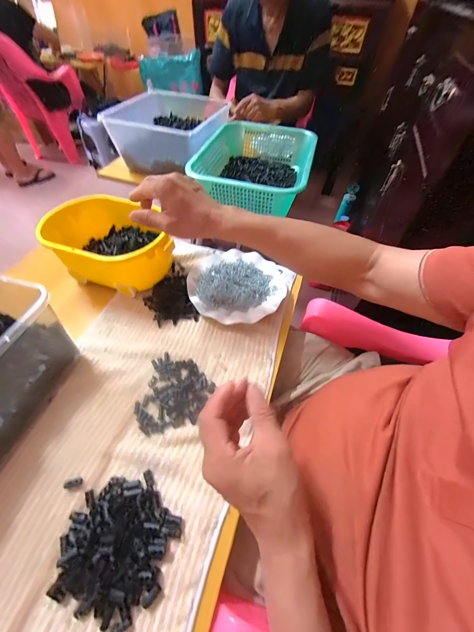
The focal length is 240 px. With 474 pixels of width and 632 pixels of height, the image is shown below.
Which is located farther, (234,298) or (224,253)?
(224,253)

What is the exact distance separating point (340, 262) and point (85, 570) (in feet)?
1.53

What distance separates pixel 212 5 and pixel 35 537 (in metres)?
1.90

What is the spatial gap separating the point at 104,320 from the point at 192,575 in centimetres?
38.4

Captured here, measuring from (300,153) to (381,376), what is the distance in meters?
0.77

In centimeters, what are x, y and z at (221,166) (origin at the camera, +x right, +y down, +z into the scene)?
(-5.6, -52.3, 85.1)

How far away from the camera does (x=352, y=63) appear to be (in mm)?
1240

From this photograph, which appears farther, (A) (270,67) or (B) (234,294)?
(A) (270,67)

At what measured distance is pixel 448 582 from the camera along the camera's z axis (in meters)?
0.16

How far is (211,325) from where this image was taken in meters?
0.44

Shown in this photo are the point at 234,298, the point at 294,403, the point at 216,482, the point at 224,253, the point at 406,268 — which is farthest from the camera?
the point at 224,253

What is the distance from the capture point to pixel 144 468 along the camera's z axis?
31.1 centimetres

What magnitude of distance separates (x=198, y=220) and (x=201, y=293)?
15.6 centimetres

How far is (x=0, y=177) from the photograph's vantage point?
5.460 feet

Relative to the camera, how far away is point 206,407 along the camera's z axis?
0.22 m

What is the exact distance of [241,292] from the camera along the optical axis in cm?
47.0

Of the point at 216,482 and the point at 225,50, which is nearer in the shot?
the point at 216,482

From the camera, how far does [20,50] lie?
1.41 meters

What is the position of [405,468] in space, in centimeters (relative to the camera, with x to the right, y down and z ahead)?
(14.8, 13.4, 21.3)

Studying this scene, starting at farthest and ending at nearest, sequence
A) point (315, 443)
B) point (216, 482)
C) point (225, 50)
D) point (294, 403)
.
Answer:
point (225, 50)
point (294, 403)
point (315, 443)
point (216, 482)

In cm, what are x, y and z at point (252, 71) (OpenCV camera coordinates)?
(6.8, -107.9, 107.2)

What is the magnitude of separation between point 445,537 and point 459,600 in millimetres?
31

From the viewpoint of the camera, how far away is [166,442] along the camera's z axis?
329 mm
